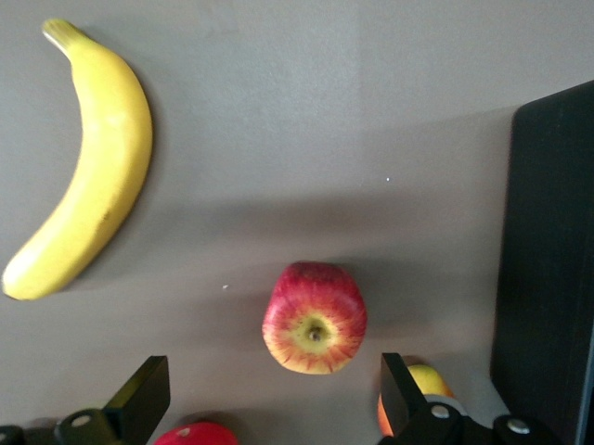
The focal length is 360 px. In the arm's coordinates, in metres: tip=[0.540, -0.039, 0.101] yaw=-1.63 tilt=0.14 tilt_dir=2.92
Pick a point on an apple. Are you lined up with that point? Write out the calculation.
Apple: at (315, 317)
Where the gripper would land: (284, 311)
Gap right in the image ~ 0.018 m
Gap up in the image ~ -0.004 m
Image right, in the arm's axes = (cos(yaw), sin(yaw)) = (cos(-1.63), sin(-1.63)) = (-0.059, -0.998)
Image up, in the arm's axes = (-sin(yaw), cos(yaw)) = (0.998, -0.059)
Move = gap right * image right + gap up * image up = 0.018 * (-0.059, -0.998) + (-0.004) * (0.998, -0.059) = (-0.005, -0.018) m
New position = tip + move = (0.540, -0.039) + (-0.005, -0.018) = (0.535, -0.057) m
Length of the move = sqrt((-0.005)**2 + (-0.018)**2) = 0.019 m
Lined up (within 0.02 m)? 0.019 < 0.02, so yes
